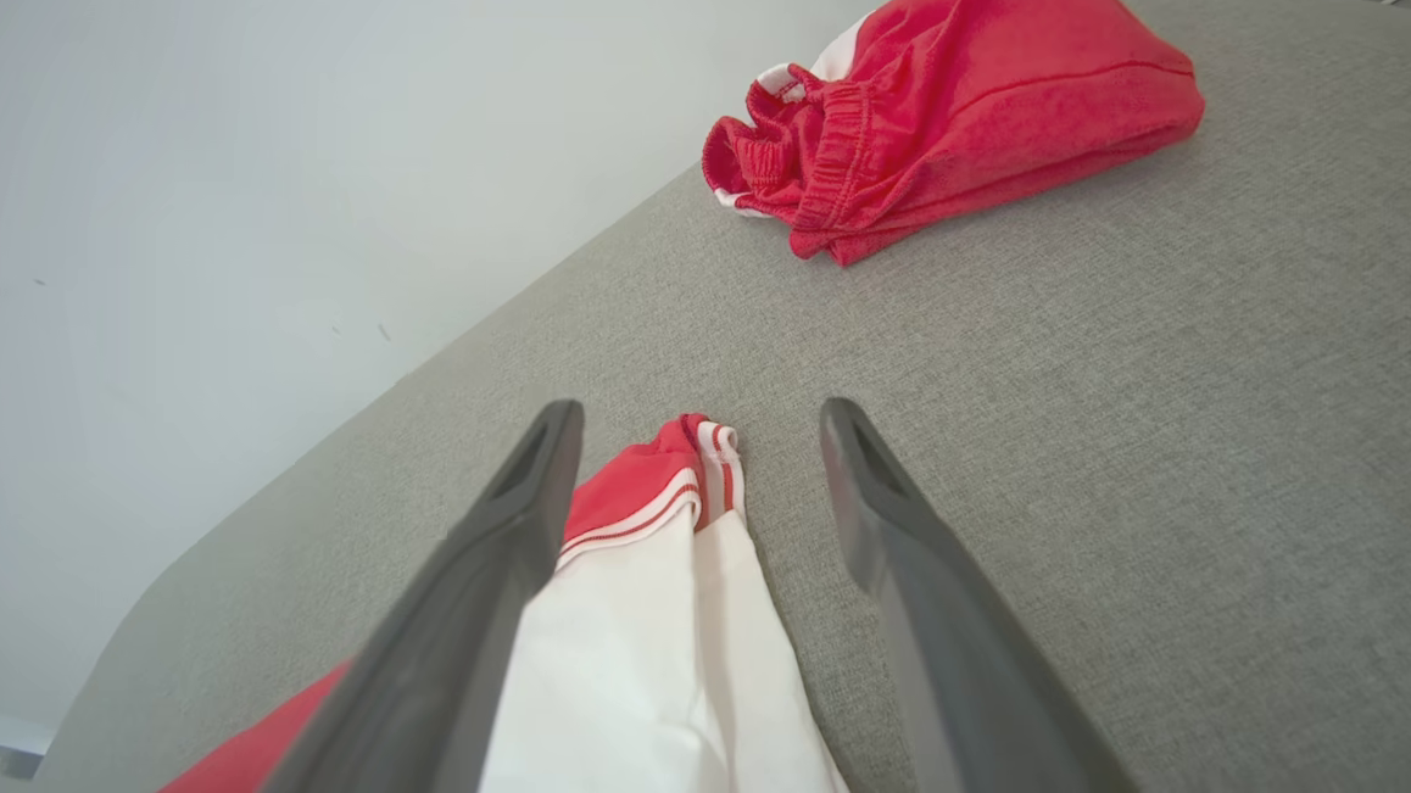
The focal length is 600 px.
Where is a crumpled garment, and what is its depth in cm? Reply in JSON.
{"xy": [976, 100], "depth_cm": 20.3}
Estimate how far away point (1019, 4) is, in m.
0.205
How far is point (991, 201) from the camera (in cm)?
21.8
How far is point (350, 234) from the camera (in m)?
0.544
